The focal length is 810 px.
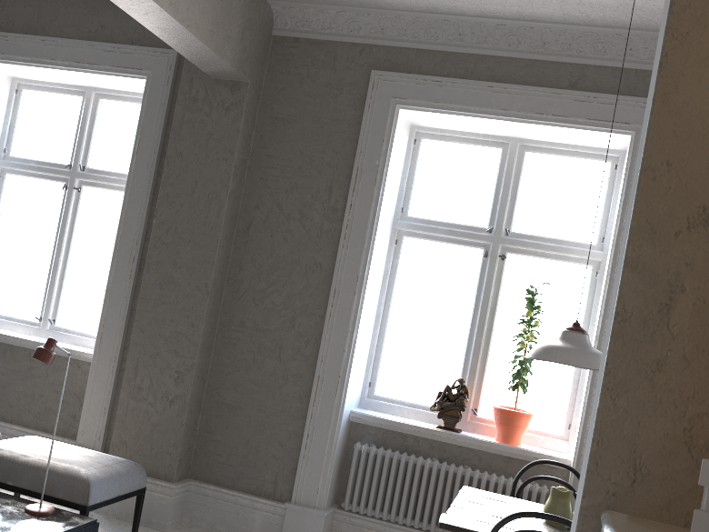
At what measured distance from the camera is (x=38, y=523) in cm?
365

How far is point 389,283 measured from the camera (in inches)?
205

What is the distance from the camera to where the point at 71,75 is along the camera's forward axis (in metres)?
5.66

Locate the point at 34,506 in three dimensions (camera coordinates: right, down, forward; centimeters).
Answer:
(-153, 115, 382)

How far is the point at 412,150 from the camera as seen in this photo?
17.2ft

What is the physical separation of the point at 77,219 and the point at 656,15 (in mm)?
4059

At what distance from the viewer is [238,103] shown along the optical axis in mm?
4961

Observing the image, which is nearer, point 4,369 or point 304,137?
point 304,137

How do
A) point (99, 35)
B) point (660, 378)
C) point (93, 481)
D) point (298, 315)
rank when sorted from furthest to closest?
point (99, 35)
point (298, 315)
point (93, 481)
point (660, 378)

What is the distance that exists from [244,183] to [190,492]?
1.96 metres

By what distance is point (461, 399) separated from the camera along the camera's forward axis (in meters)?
4.84

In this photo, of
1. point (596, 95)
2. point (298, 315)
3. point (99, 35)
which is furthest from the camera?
point (99, 35)

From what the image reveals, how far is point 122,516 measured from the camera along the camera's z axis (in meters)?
4.86

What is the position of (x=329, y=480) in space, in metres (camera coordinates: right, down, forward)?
(-0.15, 1.28, 4.78)

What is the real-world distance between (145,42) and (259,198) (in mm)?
1361

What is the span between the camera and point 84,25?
18.2ft

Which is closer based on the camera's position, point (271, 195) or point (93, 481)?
point (93, 481)

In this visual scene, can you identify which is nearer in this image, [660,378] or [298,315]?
[660,378]

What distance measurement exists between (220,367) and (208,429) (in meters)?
0.39

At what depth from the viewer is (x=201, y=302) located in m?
4.89

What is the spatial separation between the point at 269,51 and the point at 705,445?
4.41m

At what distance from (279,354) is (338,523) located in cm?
111

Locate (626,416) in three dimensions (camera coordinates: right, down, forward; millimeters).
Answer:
(417, 230, 1230)
